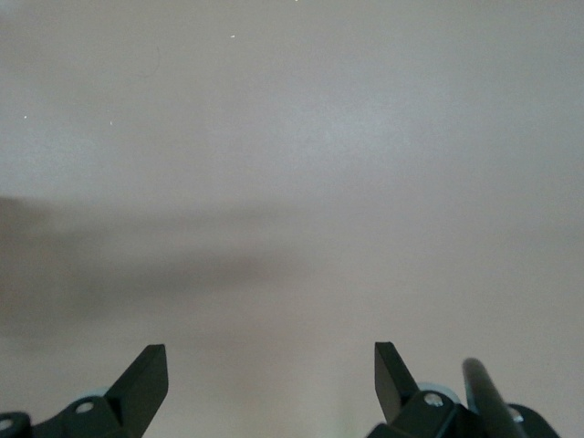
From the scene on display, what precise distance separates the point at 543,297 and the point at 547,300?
1.1 centimetres

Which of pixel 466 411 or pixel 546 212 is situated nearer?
pixel 466 411

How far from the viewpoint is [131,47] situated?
1.807ft

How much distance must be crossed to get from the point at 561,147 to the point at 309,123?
1.364 feet

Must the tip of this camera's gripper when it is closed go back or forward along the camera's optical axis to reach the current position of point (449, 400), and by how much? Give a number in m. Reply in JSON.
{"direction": "back", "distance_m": 0.060}

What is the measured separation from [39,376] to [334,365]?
1.737 ft

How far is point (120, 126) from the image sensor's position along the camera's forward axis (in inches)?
22.37

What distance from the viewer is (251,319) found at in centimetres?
61.3

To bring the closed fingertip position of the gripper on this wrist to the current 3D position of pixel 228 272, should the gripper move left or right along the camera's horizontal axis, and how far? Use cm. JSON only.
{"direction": "left", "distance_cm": 10.1}

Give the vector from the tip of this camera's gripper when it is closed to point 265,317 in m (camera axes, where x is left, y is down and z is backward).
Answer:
(0.040, 0.108, -0.449)

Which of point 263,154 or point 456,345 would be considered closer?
point 263,154

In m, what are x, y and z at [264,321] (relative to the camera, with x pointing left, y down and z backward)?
(0.052, 0.176, -0.614)

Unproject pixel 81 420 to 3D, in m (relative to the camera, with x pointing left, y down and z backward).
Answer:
(0.059, 0.056, -0.097)

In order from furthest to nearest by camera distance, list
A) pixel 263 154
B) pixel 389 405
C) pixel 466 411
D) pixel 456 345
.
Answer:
1. pixel 456 345
2. pixel 263 154
3. pixel 389 405
4. pixel 466 411

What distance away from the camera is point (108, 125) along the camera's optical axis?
1.863 feet

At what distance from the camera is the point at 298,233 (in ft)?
1.944

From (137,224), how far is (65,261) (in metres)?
0.144

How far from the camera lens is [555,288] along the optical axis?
1.997 ft

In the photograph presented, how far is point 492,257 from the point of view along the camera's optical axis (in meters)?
0.600

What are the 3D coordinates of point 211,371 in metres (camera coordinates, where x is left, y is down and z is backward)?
(0.148, 0.270, -0.627)

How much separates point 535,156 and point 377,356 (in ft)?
1.928

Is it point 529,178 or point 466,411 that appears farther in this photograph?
point 529,178

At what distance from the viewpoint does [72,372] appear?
0.628 meters

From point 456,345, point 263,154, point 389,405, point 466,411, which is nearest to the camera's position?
point 466,411

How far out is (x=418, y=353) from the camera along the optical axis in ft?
2.047

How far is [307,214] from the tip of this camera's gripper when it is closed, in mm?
431

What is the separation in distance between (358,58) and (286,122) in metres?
0.151
